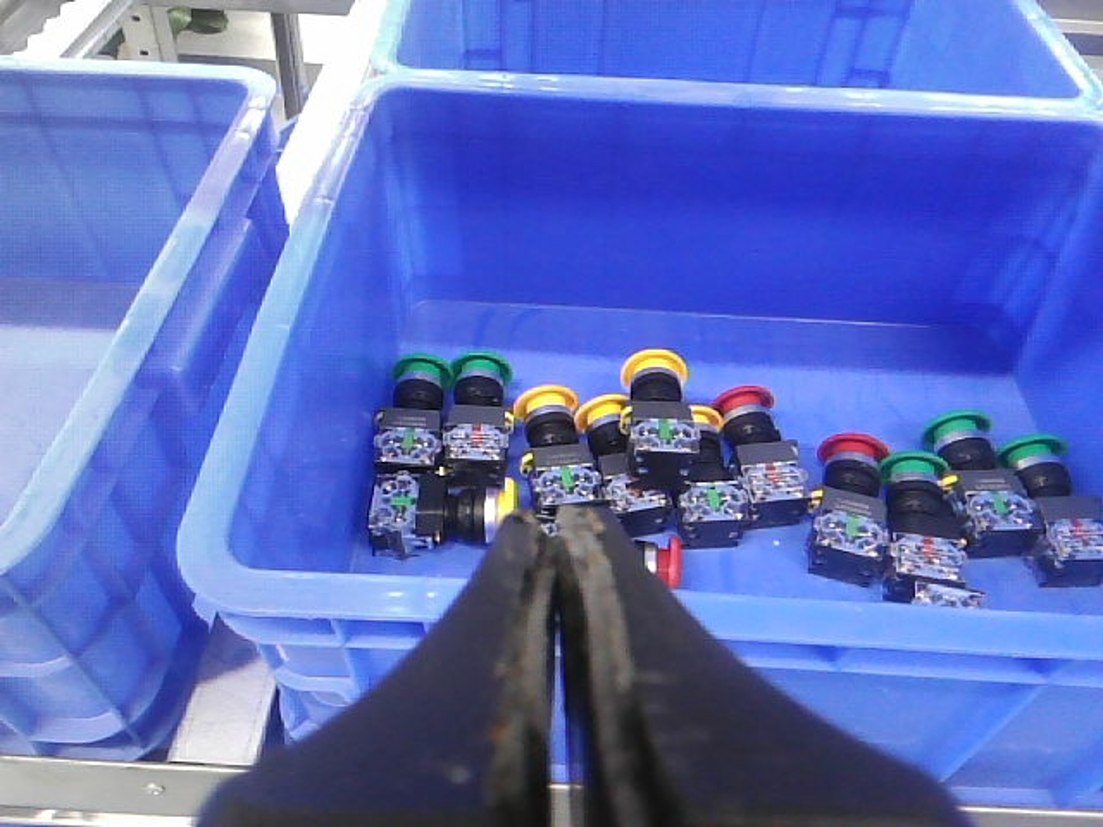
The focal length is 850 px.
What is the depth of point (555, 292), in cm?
56.3
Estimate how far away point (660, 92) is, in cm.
46.8
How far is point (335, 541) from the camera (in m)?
0.400
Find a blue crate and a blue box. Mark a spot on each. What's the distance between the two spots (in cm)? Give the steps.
Blue crate: at (143, 228), depth ≈ 53.0 cm
Blue box: at (978, 47), depth ≈ 61.6 cm
Gap in the image plane ≈ 57.7 cm
Depth gap = 61.6 - 53.0 = 8.6 cm
Straight-line distance = sqrt(gap in the image plane^2 + depth gap^2) = sqrt(57.7^2 + 8.6^2) = 58.3 cm
